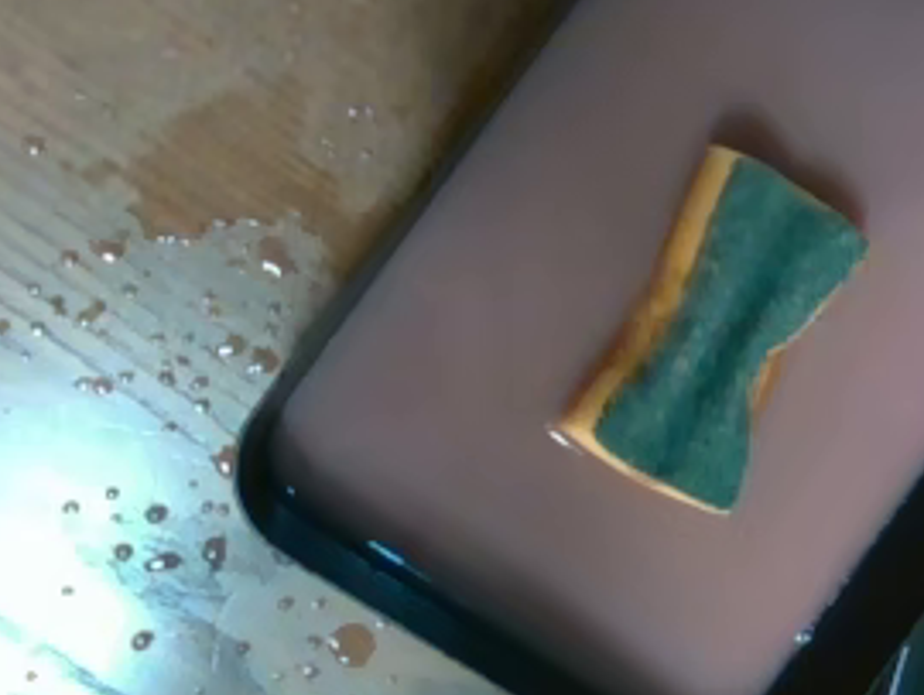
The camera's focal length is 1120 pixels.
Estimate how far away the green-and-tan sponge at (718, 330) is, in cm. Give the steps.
Real size ≈ 9.2 cm
Edges: (638, 478), (797, 186)
Size in pixels = √((797 - 638)² + (478 - 186)²) = 332 px
Depth = focal length · real size / size in pixels = 1120 · 9.2 / 332 = 31.0 cm
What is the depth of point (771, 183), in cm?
30.4
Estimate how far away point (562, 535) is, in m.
0.333
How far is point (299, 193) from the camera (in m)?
0.304
